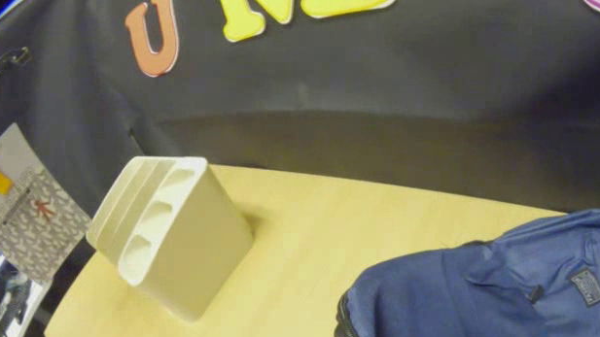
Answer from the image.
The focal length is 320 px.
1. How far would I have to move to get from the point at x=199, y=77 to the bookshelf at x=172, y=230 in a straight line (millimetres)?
411 mm.
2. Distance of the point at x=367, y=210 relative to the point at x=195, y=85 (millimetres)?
500 mm.
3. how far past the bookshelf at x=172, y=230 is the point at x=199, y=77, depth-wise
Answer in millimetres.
243 mm.
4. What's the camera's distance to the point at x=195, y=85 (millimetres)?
702 mm.
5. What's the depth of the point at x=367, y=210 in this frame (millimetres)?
544 mm.
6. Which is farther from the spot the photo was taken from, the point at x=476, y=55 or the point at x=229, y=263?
The point at x=229, y=263.
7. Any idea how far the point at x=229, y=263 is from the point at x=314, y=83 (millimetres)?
370 mm.
